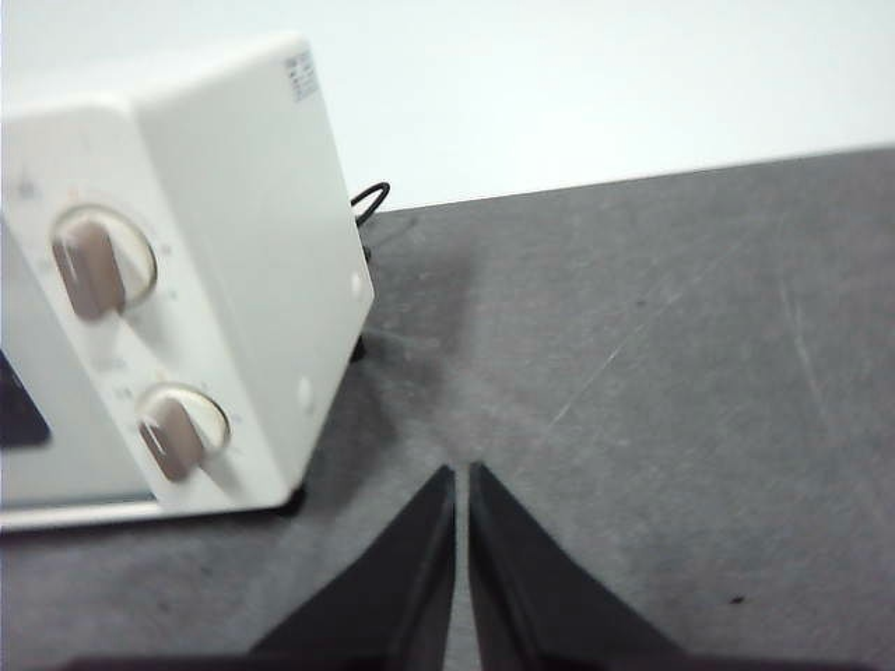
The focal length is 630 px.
the knobs at x=91, y=264 L/R: left
the knobs at x=91, y=264 distance to camera: 215 mm
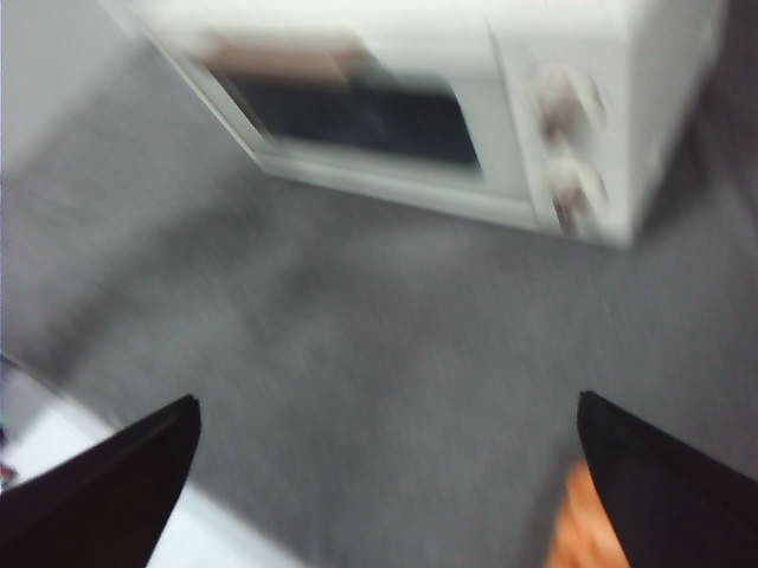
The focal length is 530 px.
the bread at x=586, y=533 L/R: right
the bread at x=586, y=533 distance to camera: 295 mm
